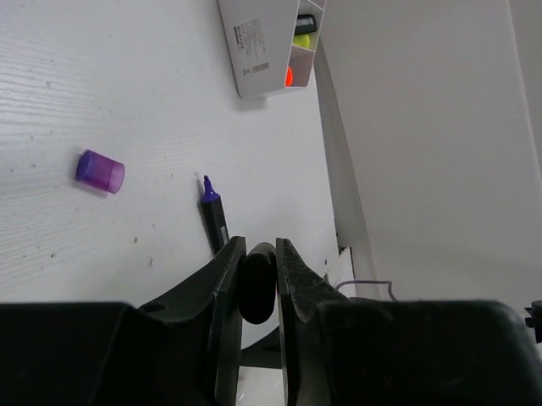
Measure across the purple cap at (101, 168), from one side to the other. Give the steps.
Real size: about 2.5 cm
Edge pixels: (94, 187), (106, 157)
Size in the image = sqrt((106 - 94)^2 + (187 - 157)^2) = 32 px
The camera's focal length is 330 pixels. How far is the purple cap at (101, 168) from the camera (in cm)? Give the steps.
Distance from the camera = focal length * real size / size in the image = 330 * 2.5 / 32 = 25.8 cm
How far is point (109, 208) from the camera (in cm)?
27.2
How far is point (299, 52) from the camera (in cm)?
47.0
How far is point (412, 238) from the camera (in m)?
0.845
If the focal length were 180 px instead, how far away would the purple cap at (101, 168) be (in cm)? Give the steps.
Distance from the camera = focal length * real size / size in the image = 180 * 2.5 / 32 = 14.1 cm
